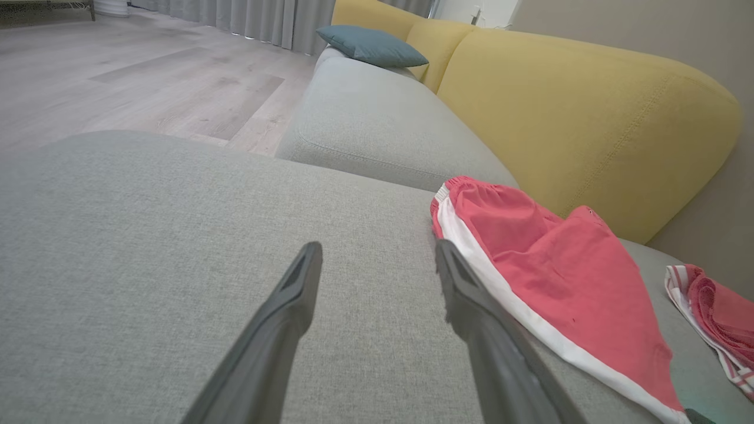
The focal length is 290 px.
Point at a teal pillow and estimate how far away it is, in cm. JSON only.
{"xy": [370, 46], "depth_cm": 145.9}
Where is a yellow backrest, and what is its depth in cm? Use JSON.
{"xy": [608, 124], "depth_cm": 55.1}
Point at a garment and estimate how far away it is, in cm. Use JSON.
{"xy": [551, 262], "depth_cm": 29.3}
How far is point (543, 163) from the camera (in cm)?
68.5
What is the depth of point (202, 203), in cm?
26.1
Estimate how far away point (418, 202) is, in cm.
38.7
